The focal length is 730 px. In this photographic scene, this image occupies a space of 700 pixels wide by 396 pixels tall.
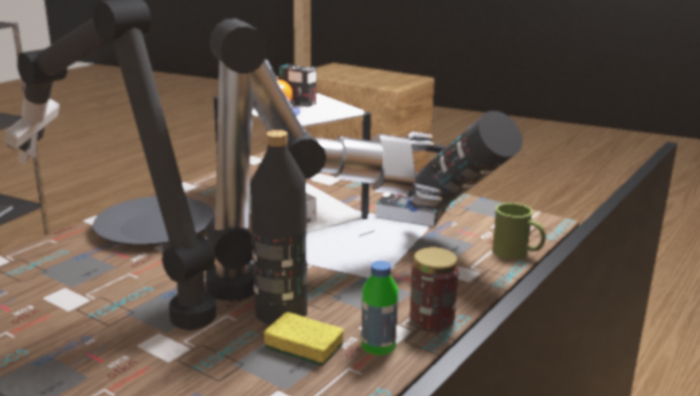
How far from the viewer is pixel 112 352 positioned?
110.6cm

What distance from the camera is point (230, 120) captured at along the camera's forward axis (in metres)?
1.159

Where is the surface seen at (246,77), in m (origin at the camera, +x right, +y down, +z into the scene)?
(-0.162, -0.189, 1.141)

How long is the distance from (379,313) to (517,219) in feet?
1.393

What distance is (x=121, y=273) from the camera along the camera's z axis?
134.2cm

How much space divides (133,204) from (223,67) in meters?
0.586

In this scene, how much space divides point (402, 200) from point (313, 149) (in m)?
0.419

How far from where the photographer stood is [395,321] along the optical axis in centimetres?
110.6

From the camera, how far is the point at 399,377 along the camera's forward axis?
1.061 m

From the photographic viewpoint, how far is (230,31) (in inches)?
43.05

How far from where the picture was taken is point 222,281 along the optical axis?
49.11 inches

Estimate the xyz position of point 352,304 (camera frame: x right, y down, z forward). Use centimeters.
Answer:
(0.4, 18.1, 125.2)

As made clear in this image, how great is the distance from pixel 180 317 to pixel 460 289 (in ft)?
1.600

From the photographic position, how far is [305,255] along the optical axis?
3.844 ft

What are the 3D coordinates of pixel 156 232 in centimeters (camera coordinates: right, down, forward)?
(-39.8, 7.2, 149.9)

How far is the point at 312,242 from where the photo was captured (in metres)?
1.474

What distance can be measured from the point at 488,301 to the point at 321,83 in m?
1.810
